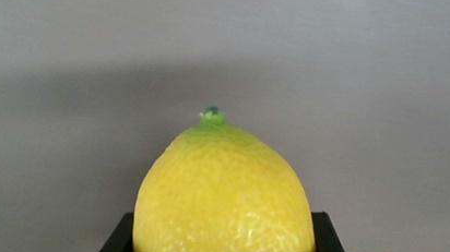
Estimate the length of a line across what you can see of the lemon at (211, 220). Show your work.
Real size ≈ 5.7 cm
Edge pixels: (134, 220), (311, 220)
Size in the image = 311 - 134 = 177 px
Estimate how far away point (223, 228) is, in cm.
12.4
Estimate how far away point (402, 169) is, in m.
0.289
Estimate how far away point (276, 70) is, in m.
0.284
